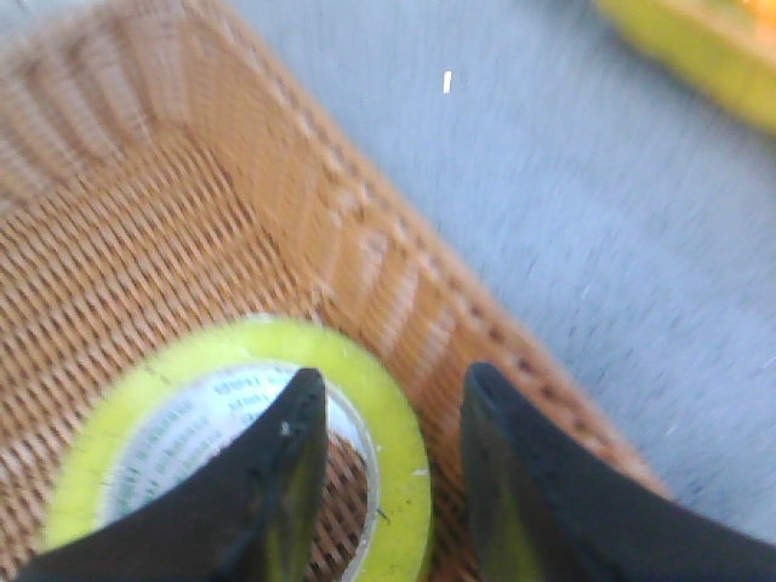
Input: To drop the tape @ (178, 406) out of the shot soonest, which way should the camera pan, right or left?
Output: right
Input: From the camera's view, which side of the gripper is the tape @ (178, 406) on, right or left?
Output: left
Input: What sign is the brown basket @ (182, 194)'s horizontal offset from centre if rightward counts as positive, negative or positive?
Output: negative
